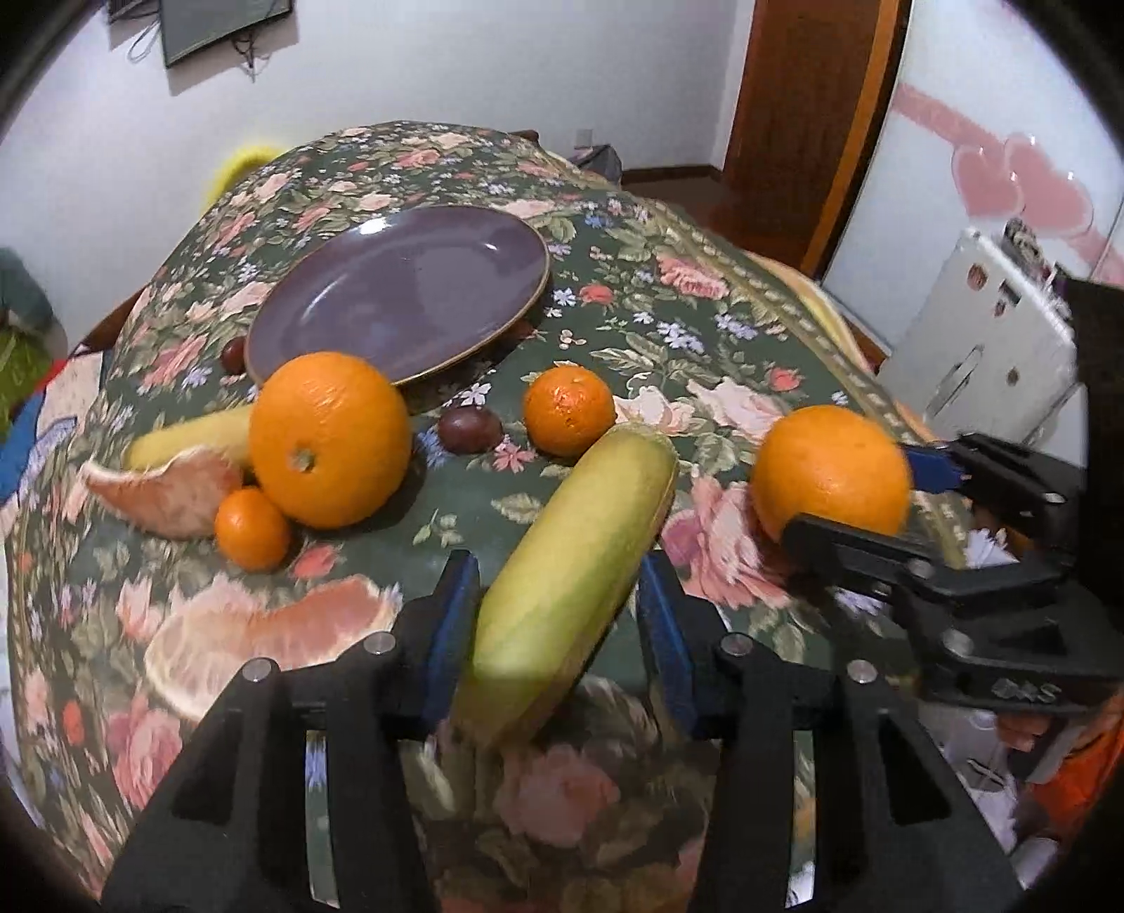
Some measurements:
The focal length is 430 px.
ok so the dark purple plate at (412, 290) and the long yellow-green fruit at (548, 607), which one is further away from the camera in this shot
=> the dark purple plate
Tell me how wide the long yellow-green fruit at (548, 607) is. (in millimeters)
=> about 35 millimeters
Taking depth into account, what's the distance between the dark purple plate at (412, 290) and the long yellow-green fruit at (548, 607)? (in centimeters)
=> about 21.9 centimeters
